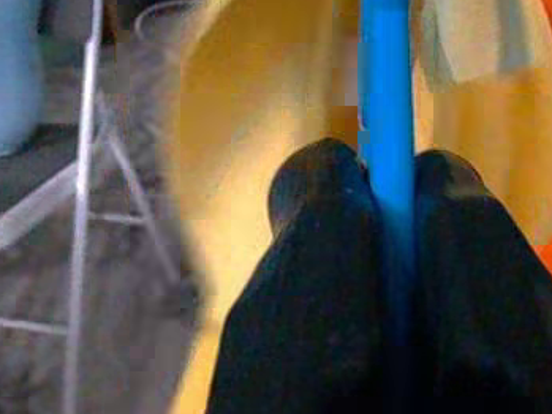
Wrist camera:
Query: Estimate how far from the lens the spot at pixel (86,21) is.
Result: 0.930 meters
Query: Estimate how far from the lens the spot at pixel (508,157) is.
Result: 0.123 meters
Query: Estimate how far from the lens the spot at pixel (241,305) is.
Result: 0.067 meters
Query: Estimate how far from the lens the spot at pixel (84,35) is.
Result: 0.932 meters
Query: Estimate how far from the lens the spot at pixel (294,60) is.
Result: 0.118 meters
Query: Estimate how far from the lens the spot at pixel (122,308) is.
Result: 1.233 meters
